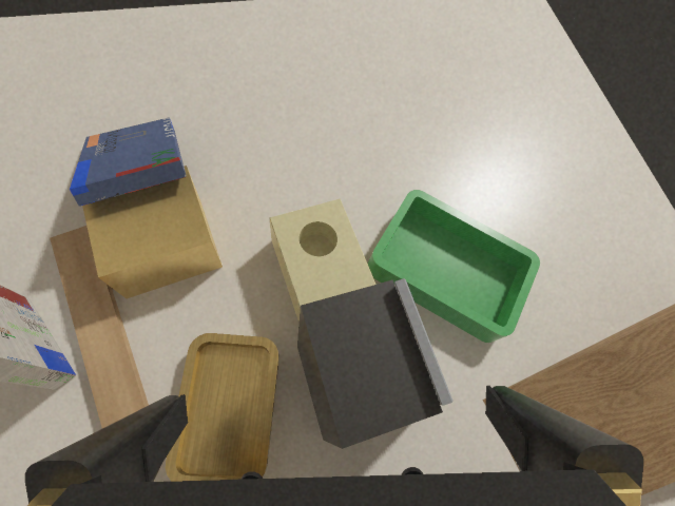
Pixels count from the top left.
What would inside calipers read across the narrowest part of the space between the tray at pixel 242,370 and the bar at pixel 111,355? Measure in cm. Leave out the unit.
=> 0.7
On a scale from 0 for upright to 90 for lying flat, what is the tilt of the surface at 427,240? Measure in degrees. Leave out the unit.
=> 90
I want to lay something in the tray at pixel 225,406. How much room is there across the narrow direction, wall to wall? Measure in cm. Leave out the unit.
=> 3.9
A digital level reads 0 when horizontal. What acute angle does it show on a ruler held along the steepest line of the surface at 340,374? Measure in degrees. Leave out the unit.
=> 0
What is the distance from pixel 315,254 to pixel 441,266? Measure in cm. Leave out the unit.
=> 8.4
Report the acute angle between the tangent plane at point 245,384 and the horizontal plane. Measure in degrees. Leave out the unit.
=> 0
